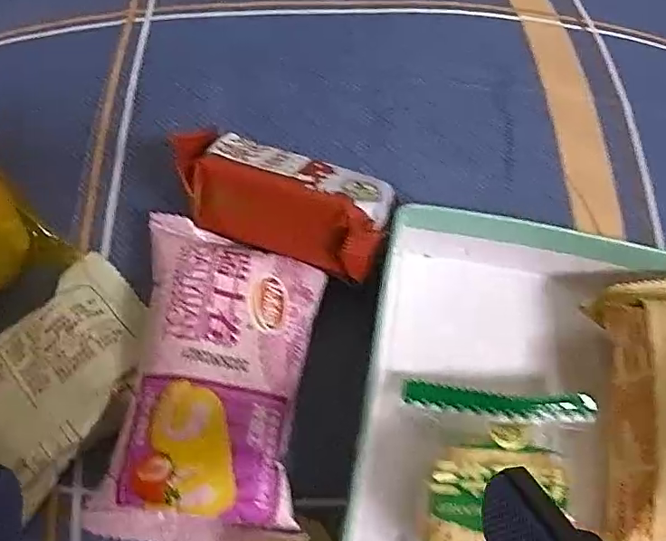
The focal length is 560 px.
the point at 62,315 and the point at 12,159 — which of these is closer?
the point at 62,315

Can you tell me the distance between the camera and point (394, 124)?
230 mm

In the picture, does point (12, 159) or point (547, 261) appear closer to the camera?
point (547, 261)

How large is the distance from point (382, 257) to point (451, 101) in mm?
99

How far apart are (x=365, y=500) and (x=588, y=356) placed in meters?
0.099

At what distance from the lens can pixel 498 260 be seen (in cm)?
20.1

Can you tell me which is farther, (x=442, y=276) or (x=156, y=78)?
(x=156, y=78)

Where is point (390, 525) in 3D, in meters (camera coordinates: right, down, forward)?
(0.021, 0.082, 0.167)

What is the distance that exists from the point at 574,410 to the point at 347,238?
0.310 ft

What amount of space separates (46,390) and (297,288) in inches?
3.54

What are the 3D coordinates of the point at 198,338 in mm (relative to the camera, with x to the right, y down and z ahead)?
(-39, 20, 157)

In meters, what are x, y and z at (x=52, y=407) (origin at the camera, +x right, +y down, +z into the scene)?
(-0.090, 0.045, 0.161)

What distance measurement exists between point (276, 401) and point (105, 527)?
65 millimetres

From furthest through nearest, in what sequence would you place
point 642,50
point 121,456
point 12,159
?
point 642,50
point 12,159
point 121,456

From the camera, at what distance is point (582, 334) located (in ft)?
0.646

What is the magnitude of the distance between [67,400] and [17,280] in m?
0.064

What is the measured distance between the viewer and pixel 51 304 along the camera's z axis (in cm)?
17.6

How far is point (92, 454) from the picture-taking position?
0.173m

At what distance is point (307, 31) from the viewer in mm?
252

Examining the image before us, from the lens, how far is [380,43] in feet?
0.820

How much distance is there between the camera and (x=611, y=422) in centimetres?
17.2

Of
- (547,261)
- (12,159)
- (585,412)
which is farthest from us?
(12,159)

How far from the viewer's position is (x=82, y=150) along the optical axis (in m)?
0.219
